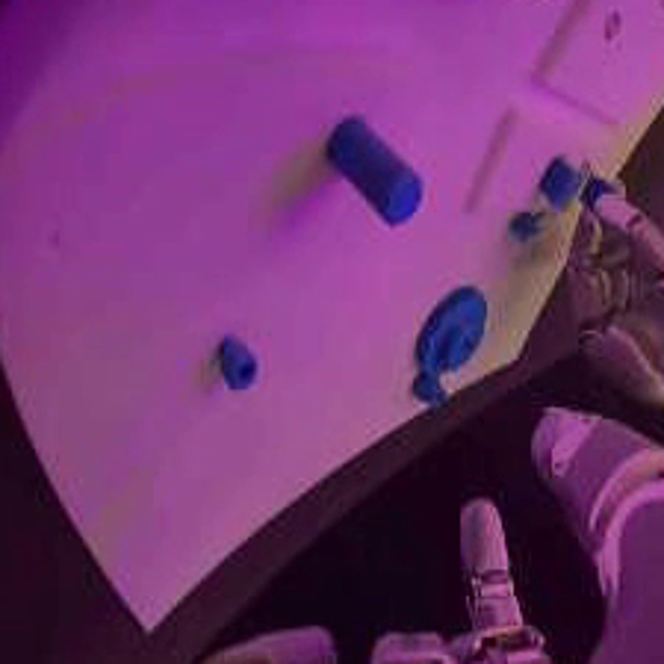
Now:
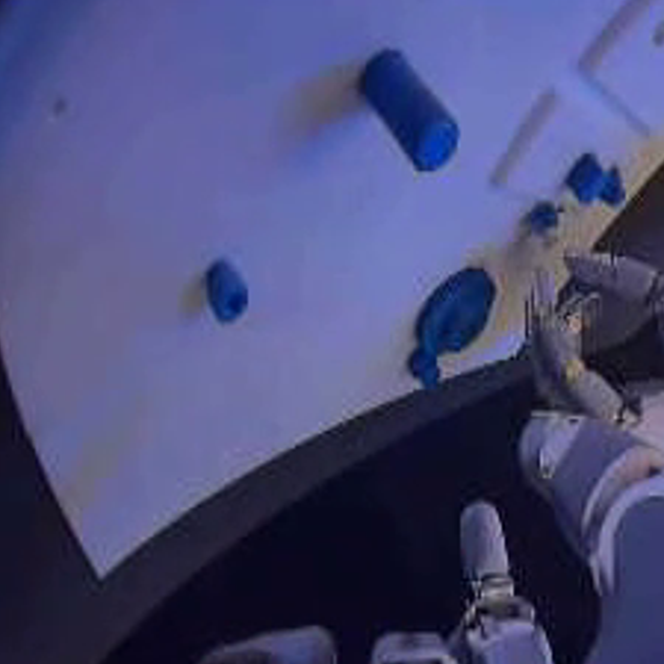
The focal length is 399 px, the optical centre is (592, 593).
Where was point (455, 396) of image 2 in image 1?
[463, 408]
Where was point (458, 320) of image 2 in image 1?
[456, 338]
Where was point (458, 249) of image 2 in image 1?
[446, 273]
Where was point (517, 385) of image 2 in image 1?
[524, 386]
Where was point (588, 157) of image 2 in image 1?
[558, 160]
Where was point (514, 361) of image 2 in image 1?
[517, 365]
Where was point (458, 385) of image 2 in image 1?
[464, 398]
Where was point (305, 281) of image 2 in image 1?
[305, 336]
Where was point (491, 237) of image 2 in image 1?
[475, 255]
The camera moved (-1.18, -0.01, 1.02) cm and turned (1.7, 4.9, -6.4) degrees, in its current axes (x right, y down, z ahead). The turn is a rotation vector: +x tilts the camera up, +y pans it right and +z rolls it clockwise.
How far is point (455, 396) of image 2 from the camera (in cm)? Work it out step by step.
Same point in image 1: (463, 408)
Lens distortion: too large to triangulate
Estimated depth ≈ 39.0 cm
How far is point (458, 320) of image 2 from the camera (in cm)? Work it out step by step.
Same point in image 1: (456, 338)
Lens distortion: too large to triangulate
Estimated depth ≈ 23.6 cm
